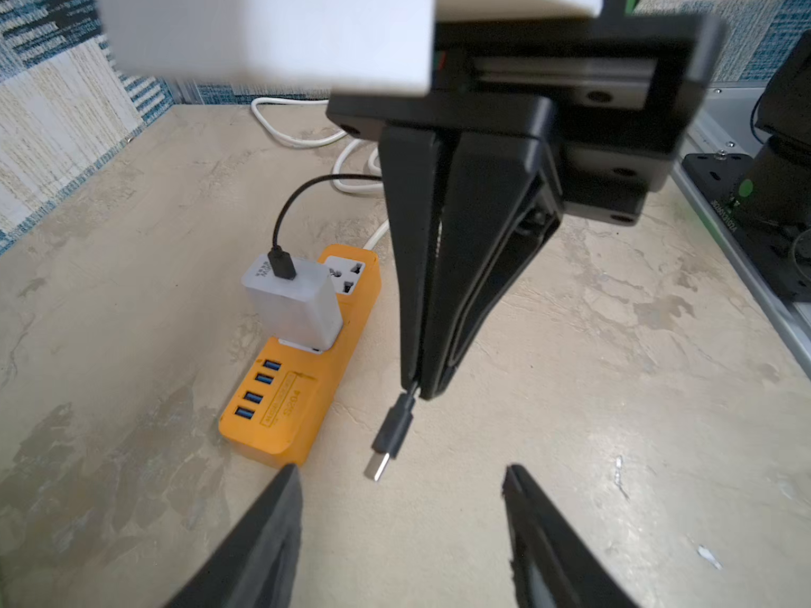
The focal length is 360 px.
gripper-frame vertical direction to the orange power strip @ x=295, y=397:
down
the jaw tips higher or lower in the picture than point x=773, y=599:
higher
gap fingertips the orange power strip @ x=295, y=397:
138 mm
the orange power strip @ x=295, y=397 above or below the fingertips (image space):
above
